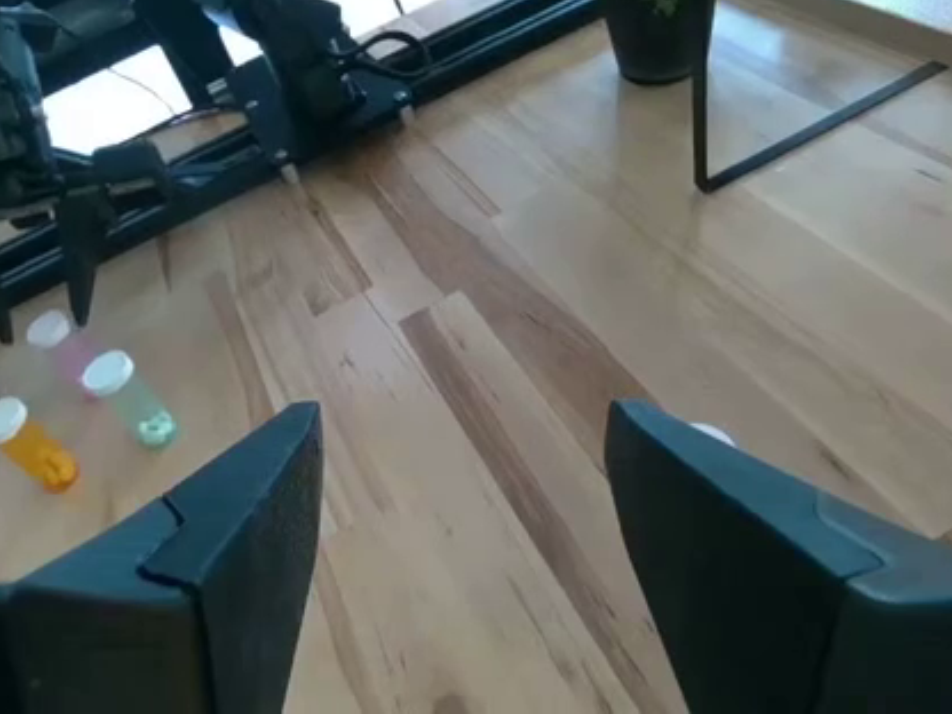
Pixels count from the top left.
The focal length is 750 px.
> Looking down the gripper's axis, how far ahead of the tips is the white cap at pixel (3, 417), in cm? Roughly is fine.
roughly 26 centimeters
> lateral delta fingertips to the white cap at pixel (3, 417)
I need it in cm. Roughly is fine.
23 centimeters to the left
